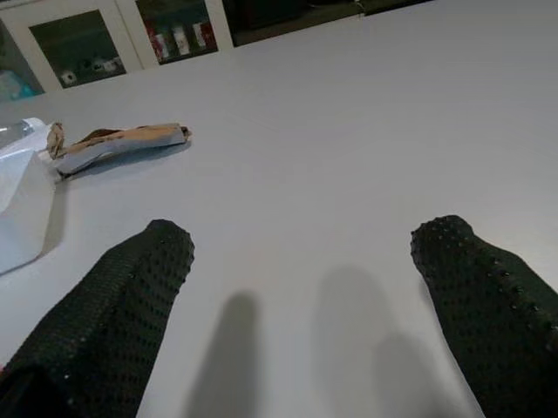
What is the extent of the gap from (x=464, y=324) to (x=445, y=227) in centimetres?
2.4

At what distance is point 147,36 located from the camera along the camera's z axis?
1.210m

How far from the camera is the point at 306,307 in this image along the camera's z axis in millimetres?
129

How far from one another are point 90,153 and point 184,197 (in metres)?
0.108

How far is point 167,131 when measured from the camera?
0.869 ft

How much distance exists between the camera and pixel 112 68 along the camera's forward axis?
4.130 feet

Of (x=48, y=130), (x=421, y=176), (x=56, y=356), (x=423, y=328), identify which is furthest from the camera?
(x=48, y=130)

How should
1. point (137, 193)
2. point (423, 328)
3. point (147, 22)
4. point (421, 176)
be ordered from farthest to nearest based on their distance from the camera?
1. point (147, 22)
2. point (137, 193)
3. point (421, 176)
4. point (423, 328)

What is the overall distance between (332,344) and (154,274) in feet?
0.220

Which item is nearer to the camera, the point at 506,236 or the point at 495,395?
the point at 495,395

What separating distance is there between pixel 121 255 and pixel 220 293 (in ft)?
0.247

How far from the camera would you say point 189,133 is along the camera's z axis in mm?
291

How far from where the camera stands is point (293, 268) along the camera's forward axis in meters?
0.147

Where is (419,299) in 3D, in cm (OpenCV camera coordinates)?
(4.9, 3.3, 12.2)

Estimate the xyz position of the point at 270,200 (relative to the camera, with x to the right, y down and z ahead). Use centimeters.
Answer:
(-0.5, -0.3, 19.0)

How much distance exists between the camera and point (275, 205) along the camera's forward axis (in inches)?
7.27

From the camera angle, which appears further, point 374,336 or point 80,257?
point 80,257

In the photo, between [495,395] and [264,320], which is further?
[264,320]

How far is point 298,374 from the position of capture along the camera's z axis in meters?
0.110

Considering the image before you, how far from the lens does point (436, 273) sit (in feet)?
0.297

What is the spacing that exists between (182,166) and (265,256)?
0.400ft

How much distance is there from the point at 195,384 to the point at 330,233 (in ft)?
0.268

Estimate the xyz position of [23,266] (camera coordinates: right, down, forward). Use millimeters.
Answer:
(-141, 33, 191)
